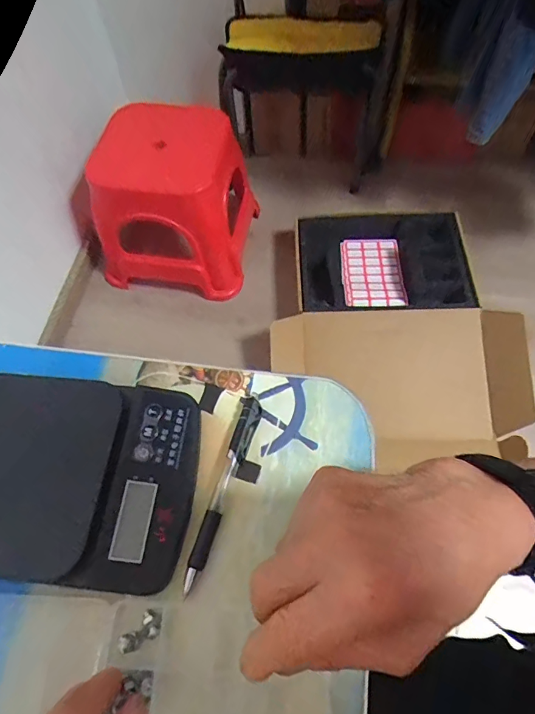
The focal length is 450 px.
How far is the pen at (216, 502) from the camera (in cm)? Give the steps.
Opposite edges: (253, 396), (187, 595)
Real size across the view ≈ 14.6 cm
Size in the image = √((253 - 187)² + (595 - 396)²) = 210 px
Distance = focal length · real size / size in the image = 450 · 14.6 / 210 = 31.3 cm
